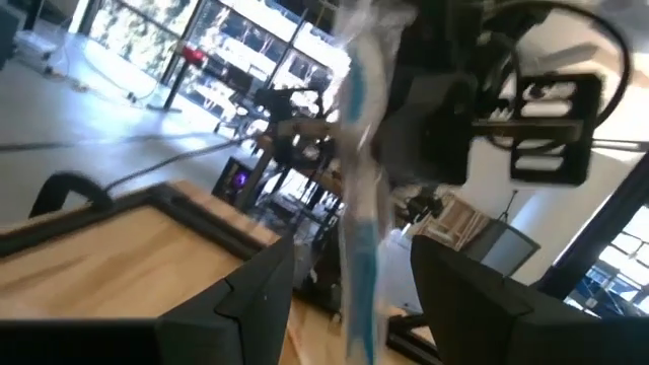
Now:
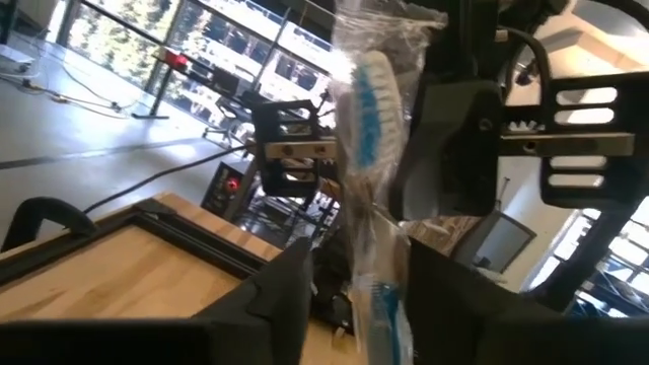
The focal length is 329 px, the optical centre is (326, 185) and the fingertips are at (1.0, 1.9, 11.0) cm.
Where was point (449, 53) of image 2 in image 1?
[439, 51]
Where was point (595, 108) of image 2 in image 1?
[558, 103]
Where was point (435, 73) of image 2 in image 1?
[424, 67]
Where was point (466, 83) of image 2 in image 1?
[447, 75]
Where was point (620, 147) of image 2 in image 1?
[570, 134]
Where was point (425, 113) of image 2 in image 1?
[410, 96]
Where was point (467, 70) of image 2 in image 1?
[450, 65]
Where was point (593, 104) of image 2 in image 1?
[555, 99]
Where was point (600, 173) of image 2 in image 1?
[559, 158]
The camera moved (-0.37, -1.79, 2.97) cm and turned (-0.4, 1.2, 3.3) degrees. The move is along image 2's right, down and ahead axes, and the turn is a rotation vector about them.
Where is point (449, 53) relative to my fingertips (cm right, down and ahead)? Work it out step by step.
Same point in image 1: (439, 51)
Lens distortion: small
With the camera's turn undone = (439, 51) rotated by (0.4, -1.2, -3.3) degrees = (424, 43)
Shift in x = 424 - 449 = -25 px
Pixels from centre = 424 - 326 = 98 px
Depth = (focal length * move right - pixels from centre * move ahead) / shift = (329 * (-0.37) - 98 * 2.97) / (-25) = (-121.73 - 291.06) / (-25) = -412.79 / (-25) = 16.5 cm
Right of the camera = (x - centre x) * depth / focal length = (449 - 326) * 16.5 / 329 = 6.2 cm
Down from the camera = (y - centre y) * depth / focal length = (53 - 185) * 16.5 / 329 = -6.6 cm
Offset = (right, down, depth) - fingertips = (6.2, -6.6, 16.5) - (1.0, 1.9, 11.0) = (5.2, -8.5, 5.5) cm
Between the fingers? no
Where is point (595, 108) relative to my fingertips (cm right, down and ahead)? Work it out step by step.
Same point in image 1: (558, 103)
Lens distortion: small
With the camera's turn undone = (558, 103) rotated by (0.4, -1.2, -3.3) degrees = (543, 89)
Shift in x = 543 - 595 = -52 px
Pixels from centre = 543 - 326 = 217 px
Depth = (focal length * move right - pixels from centre * move ahead) / shift = (329 * (-0.37) - 217 * 2.97) / (-52) = (-121.73 - 644.49) / (-52) = -766.22 / (-52) = 14.7 cm
Right of the camera ~ 12.2 cm
Down from the camera ~ -3.5 cm
Offset = (right, down, depth) - fingertips = (12.2, -3.5, 14.7) - (1.0, 1.9, 11.0) = (11.2, -5.4, 3.7) cm
Between the fingers? no
